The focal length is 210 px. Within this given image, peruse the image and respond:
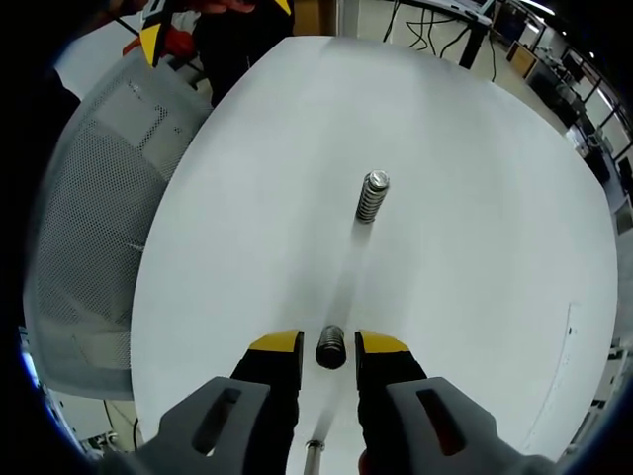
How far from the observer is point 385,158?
0.18 meters

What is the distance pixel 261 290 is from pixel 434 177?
7.28 inches

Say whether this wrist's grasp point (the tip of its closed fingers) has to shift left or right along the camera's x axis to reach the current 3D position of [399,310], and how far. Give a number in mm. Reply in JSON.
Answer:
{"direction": "right", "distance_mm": 52}

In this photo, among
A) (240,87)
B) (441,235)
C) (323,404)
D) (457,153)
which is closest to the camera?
(323,404)

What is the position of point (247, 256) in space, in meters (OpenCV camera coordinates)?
(-0.063, 0.012, 0.162)

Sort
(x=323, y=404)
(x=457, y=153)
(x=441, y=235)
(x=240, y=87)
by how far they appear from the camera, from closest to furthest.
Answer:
(x=323, y=404) → (x=441, y=235) → (x=457, y=153) → (x=240, y=87)

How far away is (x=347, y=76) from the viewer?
0.22m

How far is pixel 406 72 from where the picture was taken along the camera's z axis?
228 millimetres

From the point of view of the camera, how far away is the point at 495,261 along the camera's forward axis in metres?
0.15

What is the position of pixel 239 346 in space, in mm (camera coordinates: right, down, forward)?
(-68, 84, 143)

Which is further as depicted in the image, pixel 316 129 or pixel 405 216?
pixel 316 129

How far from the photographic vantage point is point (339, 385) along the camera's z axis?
0.438 feet

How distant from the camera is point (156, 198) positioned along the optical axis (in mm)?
204

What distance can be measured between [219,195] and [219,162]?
42mm

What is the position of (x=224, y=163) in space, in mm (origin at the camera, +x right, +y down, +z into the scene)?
(-104, -81, 188)

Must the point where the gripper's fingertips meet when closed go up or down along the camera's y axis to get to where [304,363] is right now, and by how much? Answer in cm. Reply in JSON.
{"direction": "down", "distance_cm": 3.0}

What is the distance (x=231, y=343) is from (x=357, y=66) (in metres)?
0.38

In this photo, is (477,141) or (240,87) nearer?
(477,141)

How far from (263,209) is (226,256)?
0.05 metres

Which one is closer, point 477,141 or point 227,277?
point 227,277

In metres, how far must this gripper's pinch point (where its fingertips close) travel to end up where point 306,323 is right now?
0.03

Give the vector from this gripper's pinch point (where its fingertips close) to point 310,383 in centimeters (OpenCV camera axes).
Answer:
(-1.6, 4.7, 0.9)

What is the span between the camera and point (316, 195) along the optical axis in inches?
6.83

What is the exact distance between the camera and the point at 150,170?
18.9 centimetres

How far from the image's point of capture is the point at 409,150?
0.18 meters

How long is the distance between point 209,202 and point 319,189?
0.352 ft

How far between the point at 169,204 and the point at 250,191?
103 mm
